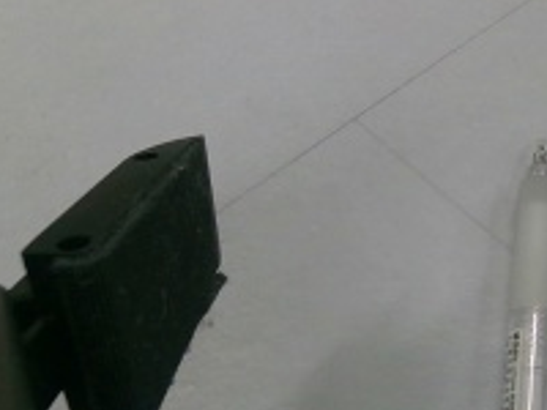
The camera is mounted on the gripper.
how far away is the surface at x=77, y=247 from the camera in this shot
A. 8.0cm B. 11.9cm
A

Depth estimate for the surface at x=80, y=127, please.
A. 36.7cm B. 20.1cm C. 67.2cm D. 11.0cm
B

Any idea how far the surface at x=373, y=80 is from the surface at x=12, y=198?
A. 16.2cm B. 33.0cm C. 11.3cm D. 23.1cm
C

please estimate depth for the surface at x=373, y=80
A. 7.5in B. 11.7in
A

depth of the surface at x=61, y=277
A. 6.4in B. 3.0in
B

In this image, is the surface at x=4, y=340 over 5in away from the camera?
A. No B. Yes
A

